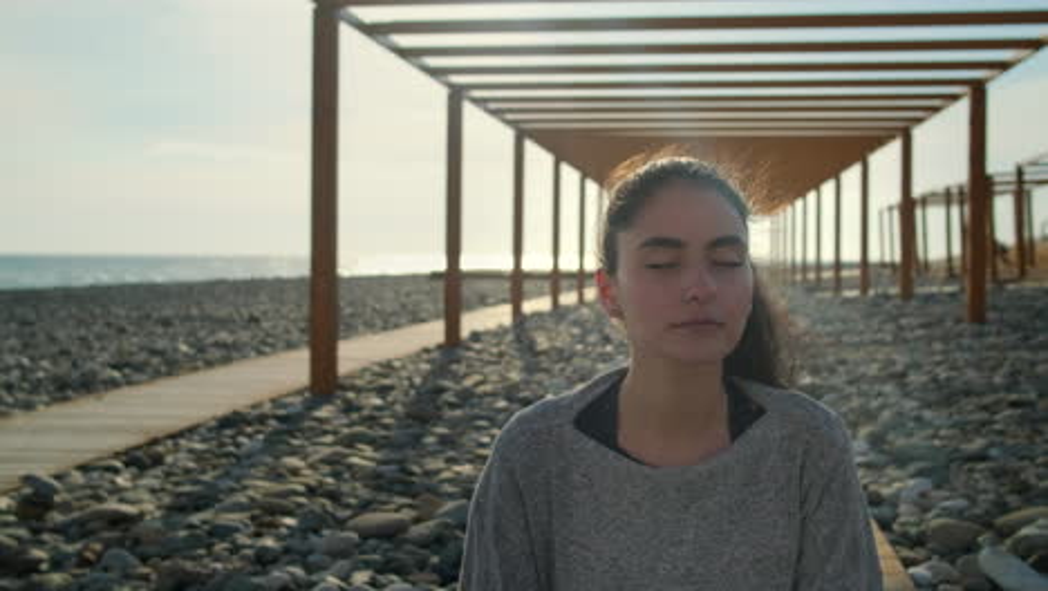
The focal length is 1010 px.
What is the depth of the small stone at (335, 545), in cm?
360.9
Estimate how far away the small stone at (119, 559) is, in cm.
343.4
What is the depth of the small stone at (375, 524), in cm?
381.1
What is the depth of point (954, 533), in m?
3.717
